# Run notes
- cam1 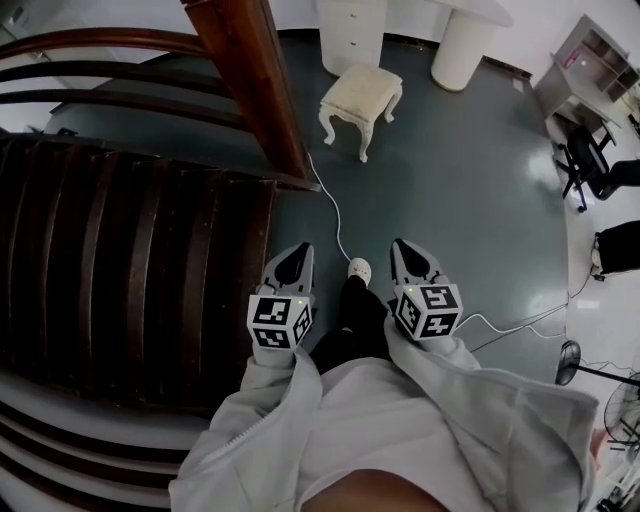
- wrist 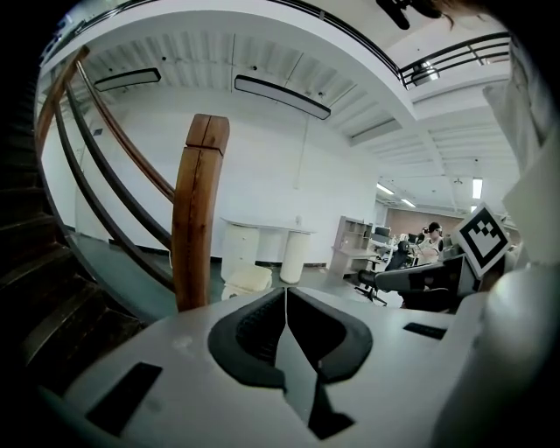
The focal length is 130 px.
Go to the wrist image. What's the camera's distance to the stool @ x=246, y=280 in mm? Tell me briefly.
That's 856 mm.

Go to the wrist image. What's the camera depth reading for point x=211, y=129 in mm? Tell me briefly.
It's roughly 418 mm from the lens.

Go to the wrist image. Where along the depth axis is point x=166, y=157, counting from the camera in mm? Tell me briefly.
Roughly 1294 mm from the viewpoint.

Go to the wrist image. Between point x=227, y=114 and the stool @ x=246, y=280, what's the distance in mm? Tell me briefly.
approx 2058 mm

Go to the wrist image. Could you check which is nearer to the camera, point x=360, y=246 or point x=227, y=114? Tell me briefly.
Point x=227, y=114.

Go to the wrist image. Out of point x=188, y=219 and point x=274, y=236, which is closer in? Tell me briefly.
Point x=188, y=219 sits closer.

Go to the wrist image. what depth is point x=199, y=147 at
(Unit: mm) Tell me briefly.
Maybe 421 mm.

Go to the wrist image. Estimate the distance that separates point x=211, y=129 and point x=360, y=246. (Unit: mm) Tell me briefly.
That's roughly 2837 mm.

